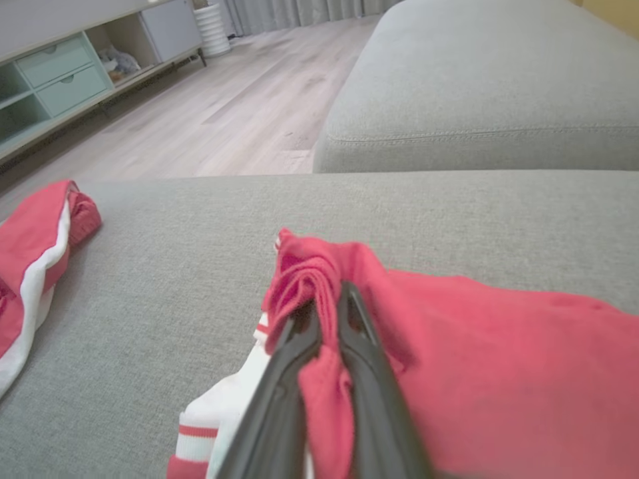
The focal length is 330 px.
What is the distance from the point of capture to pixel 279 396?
6.5cm

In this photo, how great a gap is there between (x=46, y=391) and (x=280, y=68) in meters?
2.415

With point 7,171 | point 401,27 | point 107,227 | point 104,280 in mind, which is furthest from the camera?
point 7,171

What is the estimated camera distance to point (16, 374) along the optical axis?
21.0cm

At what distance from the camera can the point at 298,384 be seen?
0.069m

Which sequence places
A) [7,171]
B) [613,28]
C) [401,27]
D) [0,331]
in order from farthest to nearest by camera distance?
[7,171], [401,27], [613,28], [0,331]

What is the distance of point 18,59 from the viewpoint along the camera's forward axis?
1617 millimetres

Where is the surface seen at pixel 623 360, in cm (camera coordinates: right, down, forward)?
(12.1, 4.8, 12.0)

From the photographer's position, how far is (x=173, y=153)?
5.002 feet

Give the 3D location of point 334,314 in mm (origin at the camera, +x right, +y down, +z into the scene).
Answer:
(4, 21, 88)

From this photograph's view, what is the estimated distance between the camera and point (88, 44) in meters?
1.924

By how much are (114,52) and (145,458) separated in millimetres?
2855

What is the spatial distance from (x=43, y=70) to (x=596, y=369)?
2402 millimetres

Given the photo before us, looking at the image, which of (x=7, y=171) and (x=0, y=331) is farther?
(x=7, y=171)

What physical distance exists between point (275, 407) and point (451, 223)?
0.215 metres

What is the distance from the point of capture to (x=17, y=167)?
1.890 meters

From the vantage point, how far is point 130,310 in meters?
0.236

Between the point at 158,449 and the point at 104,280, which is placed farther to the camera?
the point at 104,280

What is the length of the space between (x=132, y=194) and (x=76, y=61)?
205.7cm

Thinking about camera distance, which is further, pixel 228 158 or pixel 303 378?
pixel 228 158

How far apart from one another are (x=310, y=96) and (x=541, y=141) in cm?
147.7

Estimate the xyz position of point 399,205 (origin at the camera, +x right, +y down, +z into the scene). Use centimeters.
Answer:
(6.7, -2.9, 27.8)

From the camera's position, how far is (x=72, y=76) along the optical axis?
1851mm
